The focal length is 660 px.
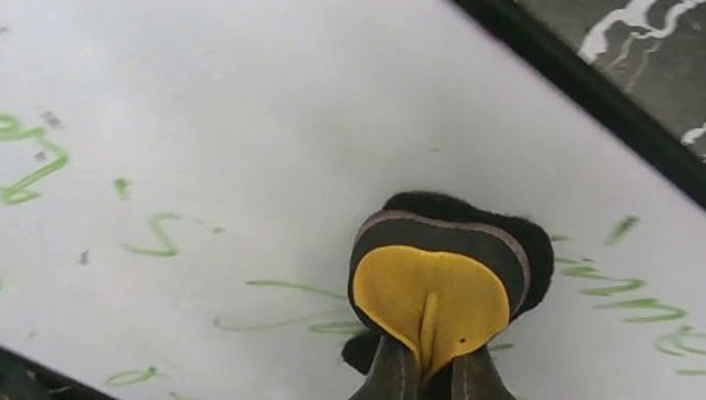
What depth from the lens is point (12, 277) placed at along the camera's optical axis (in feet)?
0.651

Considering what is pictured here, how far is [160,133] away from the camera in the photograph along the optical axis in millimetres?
141

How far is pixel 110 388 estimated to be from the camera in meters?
0.236

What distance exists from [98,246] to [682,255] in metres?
0.139

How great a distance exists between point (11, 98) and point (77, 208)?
3.1 cm

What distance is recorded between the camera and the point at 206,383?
0.707 feet

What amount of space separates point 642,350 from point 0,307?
18.6 cm

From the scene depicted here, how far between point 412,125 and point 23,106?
0.081m

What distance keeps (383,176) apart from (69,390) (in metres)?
0.244

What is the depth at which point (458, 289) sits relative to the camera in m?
0.118

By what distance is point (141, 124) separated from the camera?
14.1cm

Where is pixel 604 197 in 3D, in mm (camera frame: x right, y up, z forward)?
(47, 1, 120)

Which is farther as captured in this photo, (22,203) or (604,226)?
(22,203)

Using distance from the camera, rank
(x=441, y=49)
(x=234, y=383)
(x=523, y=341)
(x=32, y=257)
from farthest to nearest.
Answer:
1. (x=234, y=383)
2. (x=32, y=257)
3. (x=523, y=341)
4. (x=441, y=49)

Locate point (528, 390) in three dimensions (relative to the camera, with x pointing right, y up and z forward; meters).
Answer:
(0.047, -0.051, 0.170)

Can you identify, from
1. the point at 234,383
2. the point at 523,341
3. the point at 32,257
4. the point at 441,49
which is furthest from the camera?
the point at 234,383

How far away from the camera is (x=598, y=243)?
127 mm

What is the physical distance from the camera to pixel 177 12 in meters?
0.120

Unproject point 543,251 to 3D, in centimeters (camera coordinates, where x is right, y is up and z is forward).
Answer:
(3.9, -1.0, 13.0)

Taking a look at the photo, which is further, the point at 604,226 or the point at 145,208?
the point at 145,208

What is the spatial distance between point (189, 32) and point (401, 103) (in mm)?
38

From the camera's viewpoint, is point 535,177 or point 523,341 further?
point 523,341

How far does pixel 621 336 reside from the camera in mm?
145
